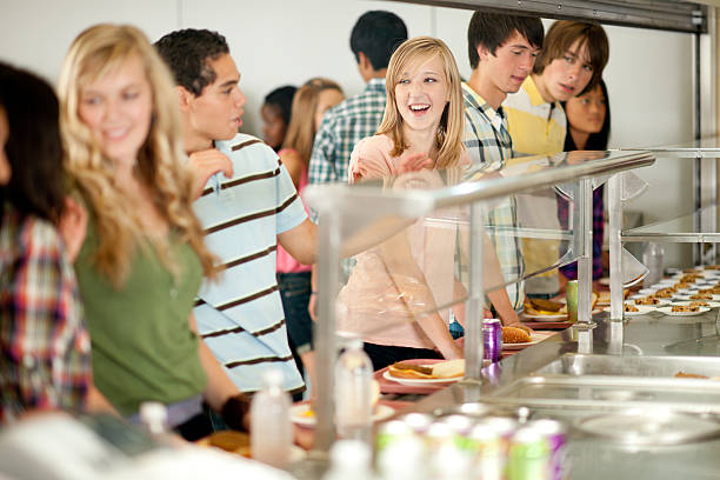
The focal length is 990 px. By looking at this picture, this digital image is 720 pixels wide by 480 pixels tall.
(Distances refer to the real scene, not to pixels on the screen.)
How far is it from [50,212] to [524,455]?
866mm

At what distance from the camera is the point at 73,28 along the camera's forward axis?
112 inches

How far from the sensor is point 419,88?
3182 millimetres

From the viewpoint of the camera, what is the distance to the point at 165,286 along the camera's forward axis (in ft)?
6.12

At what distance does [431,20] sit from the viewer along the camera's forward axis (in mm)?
5113

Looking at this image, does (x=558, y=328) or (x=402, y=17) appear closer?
(x=558, y=328)

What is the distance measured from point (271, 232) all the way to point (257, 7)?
227 centimetres

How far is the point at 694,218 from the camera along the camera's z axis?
498cm

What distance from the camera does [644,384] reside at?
241 cm

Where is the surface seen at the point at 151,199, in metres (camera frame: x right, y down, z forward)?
(-0.41, -0.08, 1.95)

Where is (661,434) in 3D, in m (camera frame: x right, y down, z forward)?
(0.62, 0.40, 2.01)

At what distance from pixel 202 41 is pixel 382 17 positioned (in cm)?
268

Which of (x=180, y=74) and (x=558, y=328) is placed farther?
(x=558, y=328)

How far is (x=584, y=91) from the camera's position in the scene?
484cm

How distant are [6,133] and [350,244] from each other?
0.60m

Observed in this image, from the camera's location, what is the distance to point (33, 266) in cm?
154

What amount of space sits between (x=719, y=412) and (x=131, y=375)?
127 centimetres

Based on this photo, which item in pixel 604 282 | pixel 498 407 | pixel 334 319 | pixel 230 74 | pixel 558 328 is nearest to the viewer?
pixel 334 319

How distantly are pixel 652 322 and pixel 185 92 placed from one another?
68.1 inches

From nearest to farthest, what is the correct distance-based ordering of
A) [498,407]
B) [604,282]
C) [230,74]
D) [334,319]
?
[334,319]
[498,407]
[230,74]
[604,282]

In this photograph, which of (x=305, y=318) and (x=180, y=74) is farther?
(x=305, y=318)

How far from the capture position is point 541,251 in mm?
2693

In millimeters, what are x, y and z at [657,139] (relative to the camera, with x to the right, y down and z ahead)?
(1682, -569, 5582)
